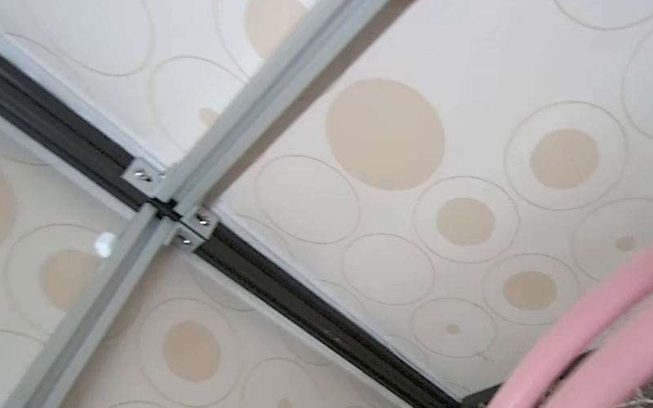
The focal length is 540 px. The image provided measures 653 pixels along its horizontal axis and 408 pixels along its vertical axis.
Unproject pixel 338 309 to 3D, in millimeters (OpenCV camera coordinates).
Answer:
(16, 121, 656)

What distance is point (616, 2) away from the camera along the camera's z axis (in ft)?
1.222

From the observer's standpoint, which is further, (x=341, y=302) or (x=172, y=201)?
(x=341, y=302)

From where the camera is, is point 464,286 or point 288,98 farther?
point 464,286

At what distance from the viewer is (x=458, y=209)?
20.34 inches

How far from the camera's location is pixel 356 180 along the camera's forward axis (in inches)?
20.92

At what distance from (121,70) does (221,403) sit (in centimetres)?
29.3

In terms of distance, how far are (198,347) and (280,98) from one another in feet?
0.826

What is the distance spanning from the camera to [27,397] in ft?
1.409

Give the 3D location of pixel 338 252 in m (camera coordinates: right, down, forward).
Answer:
(0.016, 0.051, 0.598)

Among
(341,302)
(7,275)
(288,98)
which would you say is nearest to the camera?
(288,98)

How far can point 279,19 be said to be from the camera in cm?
45.6

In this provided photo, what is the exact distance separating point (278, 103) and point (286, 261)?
0.217 meters

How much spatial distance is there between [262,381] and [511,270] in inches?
11.28

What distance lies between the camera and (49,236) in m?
0.532

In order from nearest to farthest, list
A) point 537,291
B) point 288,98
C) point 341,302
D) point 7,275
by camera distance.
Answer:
point 288,98
point 7,275
point 537,291
point 341,302

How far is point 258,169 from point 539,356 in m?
0.486

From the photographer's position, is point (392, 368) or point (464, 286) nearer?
point (464, 286)

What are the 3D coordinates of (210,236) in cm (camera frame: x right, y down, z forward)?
(-11.4, 3.6, 59.7)

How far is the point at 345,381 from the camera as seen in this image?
651 millimetres

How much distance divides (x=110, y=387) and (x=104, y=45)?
0.872ft

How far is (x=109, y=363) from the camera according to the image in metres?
0.505

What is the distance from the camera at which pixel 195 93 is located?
1.713 feet
